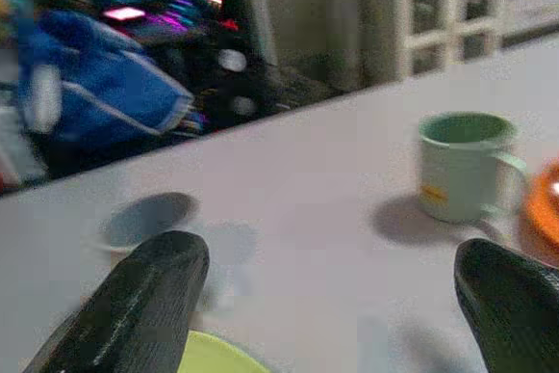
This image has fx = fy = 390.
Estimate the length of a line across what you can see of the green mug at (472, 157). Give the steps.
Physical size: about 9.8 cm
Endpoints: (472, 112), (474, 218)
Apparent size = sqrt((474 - 472)^2 + (218 - 112)^2) = 106 px
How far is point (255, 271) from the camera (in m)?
0.34
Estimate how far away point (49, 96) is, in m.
0.62
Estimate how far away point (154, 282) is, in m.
0.07
